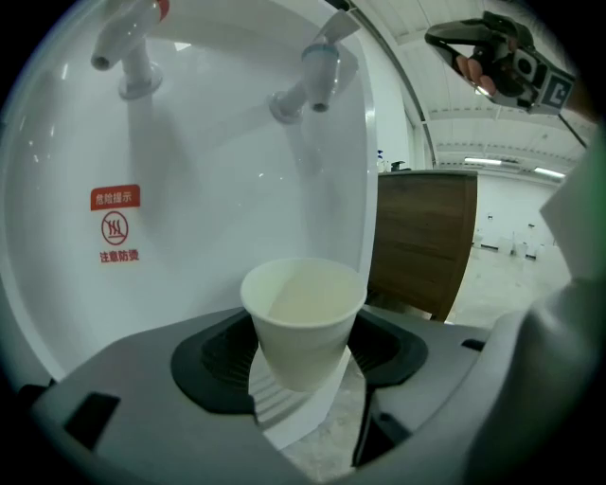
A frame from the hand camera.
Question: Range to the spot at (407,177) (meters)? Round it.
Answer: about 0.45 m

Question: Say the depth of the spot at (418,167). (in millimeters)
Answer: about 2172 mm

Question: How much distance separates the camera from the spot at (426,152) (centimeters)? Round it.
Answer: about 243 cm

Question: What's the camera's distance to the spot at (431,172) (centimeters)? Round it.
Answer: about 38 cm

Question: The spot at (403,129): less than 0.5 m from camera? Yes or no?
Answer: no

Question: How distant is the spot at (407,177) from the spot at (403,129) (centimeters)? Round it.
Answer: about 122 cm

